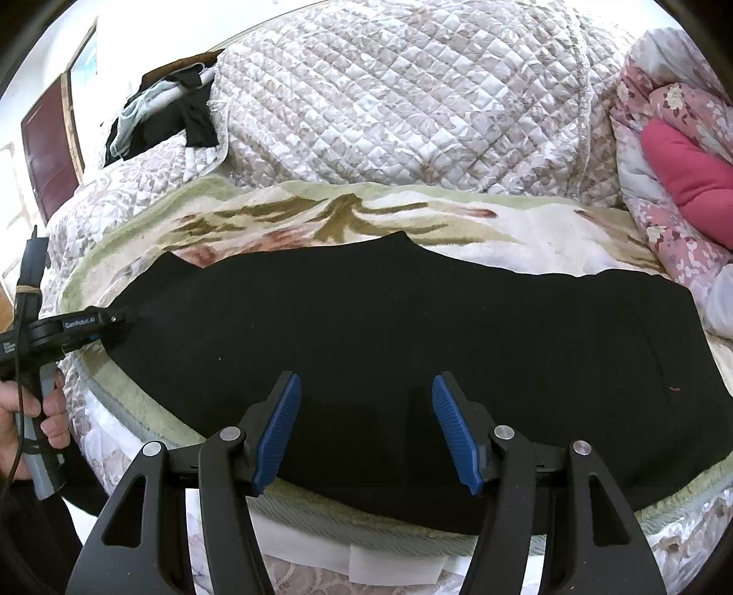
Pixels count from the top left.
Operator: closest to cam between the surface at 351,355 and the surface at 203,445?
Robot: the surface at 203,445
Operator: closest to cam between the green floral fleece blanket at 458,224 and the quilted bedspread at 412,114?
Robot: the green floral fleece blanket
Operator: closest to cam between the surface at 542,227 and the surface at 403,467?
Robot: the surface at 403,467
Operator: closest to cam between the surface at 590,405 and the surface at 463,204?
Robot: the surface at 590,405
